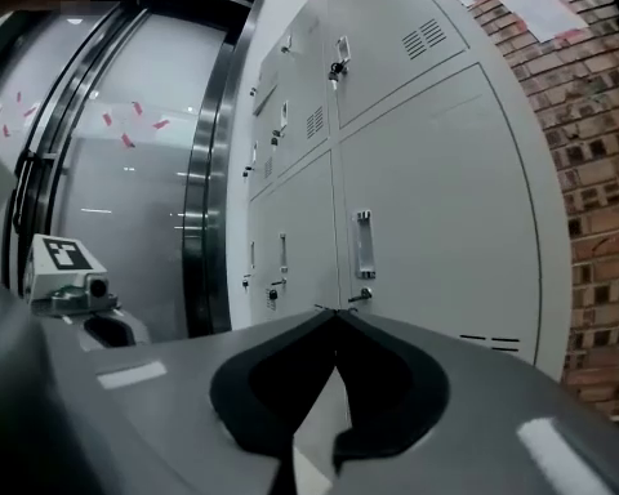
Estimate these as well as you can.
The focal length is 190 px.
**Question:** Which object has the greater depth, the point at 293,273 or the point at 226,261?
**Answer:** The point at 226,261

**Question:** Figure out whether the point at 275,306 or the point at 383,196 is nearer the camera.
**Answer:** The point at 383,196

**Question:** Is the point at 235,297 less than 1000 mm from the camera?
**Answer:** Yes

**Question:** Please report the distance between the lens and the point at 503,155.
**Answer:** 135 mm

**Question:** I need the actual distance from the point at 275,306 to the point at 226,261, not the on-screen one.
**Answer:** 370 mm

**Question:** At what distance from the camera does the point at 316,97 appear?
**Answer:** 426 mm

